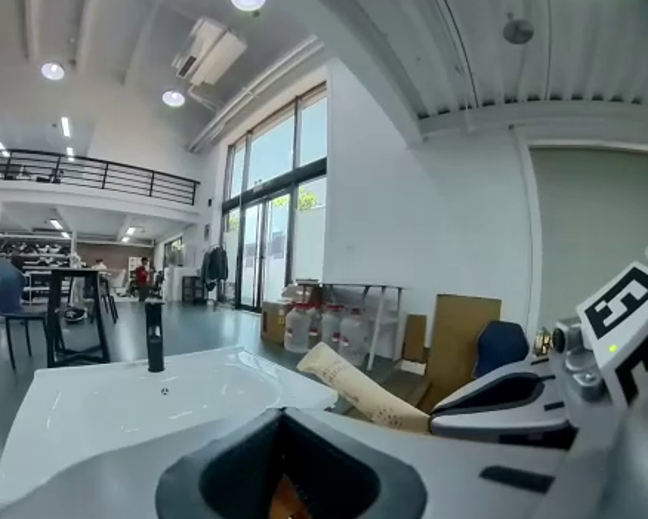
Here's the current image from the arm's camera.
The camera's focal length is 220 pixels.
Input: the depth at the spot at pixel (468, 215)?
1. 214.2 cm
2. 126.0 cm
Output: 1.
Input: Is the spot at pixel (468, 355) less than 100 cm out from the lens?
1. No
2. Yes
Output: 1.
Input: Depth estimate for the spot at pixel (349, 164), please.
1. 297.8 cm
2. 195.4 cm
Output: 1.
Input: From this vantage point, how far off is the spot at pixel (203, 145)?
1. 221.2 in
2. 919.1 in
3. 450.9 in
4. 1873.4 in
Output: 1.
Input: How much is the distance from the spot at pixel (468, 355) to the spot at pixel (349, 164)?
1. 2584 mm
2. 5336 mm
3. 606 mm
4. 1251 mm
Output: 1.
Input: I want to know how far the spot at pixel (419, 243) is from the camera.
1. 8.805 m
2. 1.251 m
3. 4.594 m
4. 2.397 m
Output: 4.
